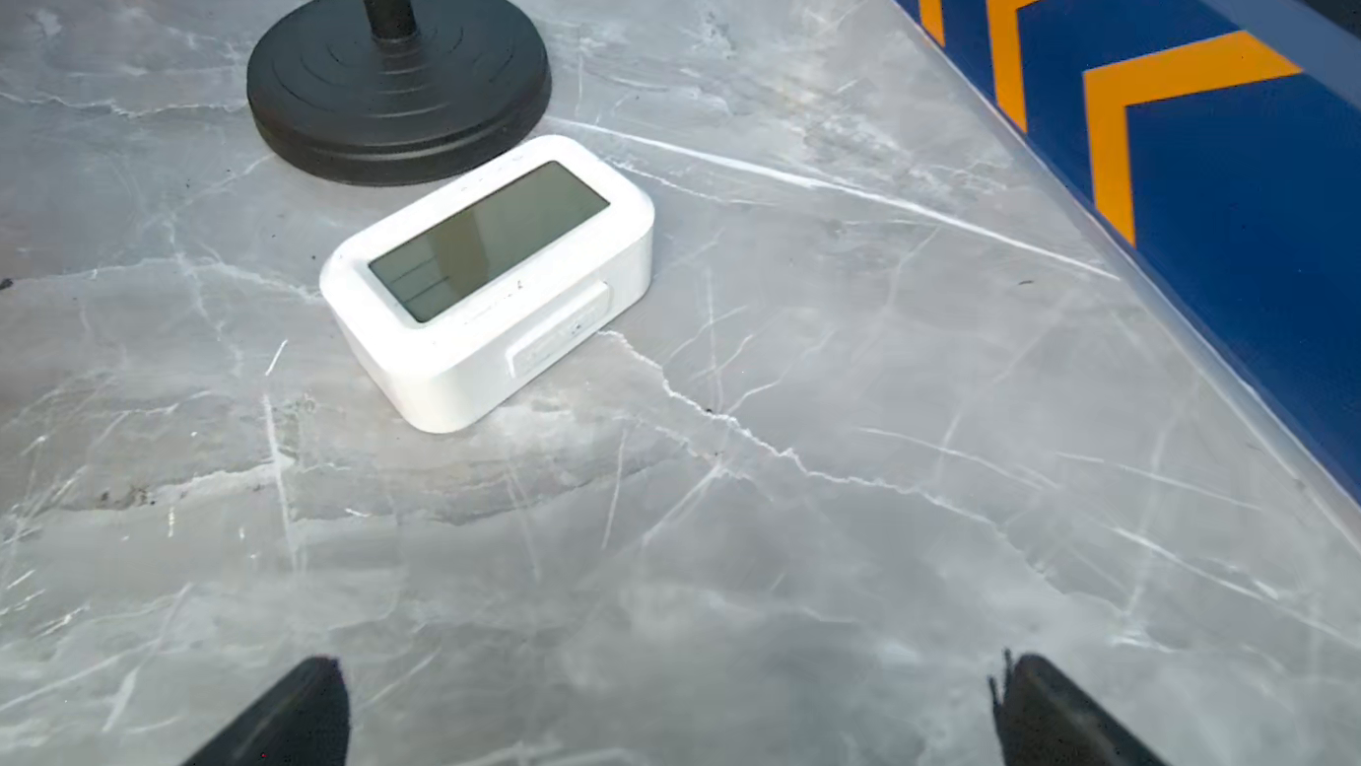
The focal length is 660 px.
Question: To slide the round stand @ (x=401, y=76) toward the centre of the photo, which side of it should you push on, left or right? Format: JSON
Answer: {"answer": "left"}

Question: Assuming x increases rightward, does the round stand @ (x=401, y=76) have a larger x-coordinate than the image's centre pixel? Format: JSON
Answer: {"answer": "no"}

